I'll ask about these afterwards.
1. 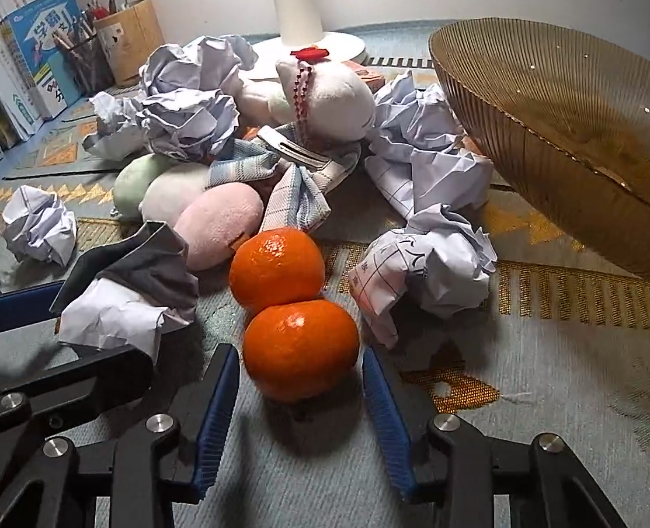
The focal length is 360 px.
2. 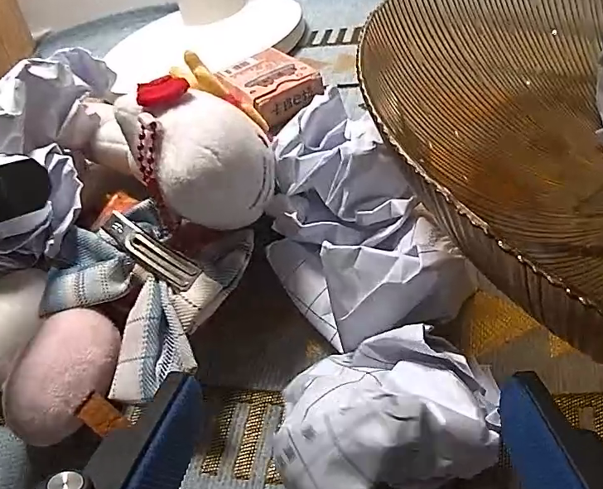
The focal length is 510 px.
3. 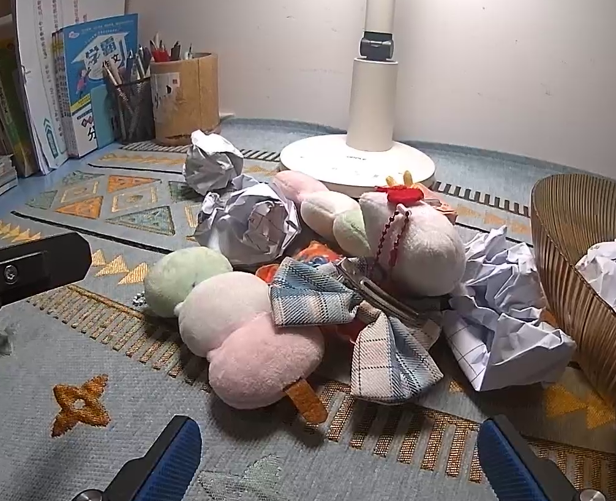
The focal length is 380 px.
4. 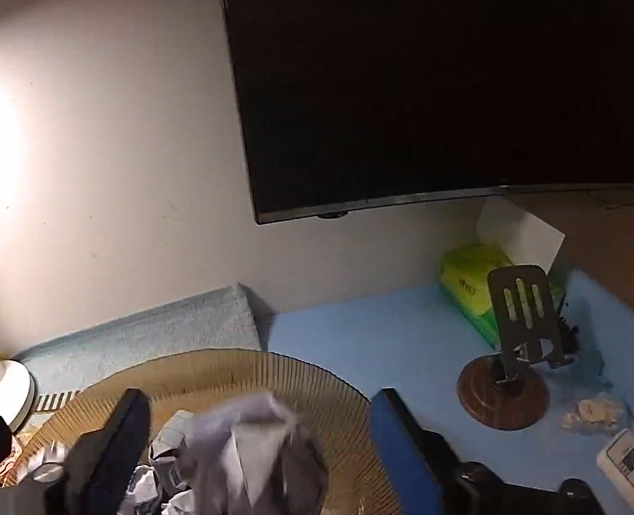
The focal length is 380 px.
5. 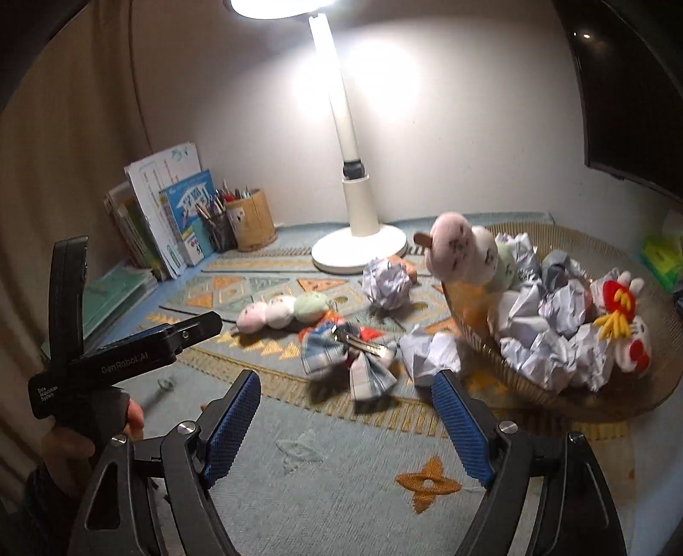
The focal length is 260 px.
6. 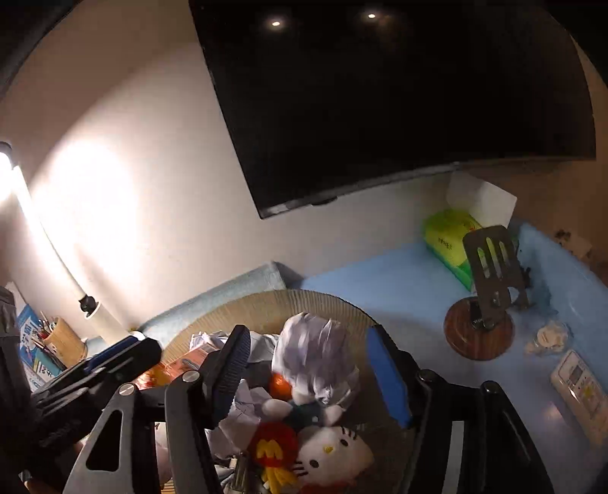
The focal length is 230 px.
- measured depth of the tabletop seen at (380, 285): 33 cm
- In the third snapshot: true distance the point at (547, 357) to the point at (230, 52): 53 cm
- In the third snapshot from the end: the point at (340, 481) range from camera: 22 cm
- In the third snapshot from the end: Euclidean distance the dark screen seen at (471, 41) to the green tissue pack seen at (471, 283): 26 cm
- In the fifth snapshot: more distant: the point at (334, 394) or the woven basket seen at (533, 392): The point at (334, 394)
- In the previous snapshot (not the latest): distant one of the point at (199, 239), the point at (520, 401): The point at (199, 239)
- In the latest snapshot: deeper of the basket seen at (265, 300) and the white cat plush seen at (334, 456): The basket
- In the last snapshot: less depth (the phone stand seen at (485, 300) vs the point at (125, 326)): The phone stand seen at (485, 300)
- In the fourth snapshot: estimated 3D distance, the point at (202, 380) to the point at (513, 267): 28 cm
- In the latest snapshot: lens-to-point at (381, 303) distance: 30 cm
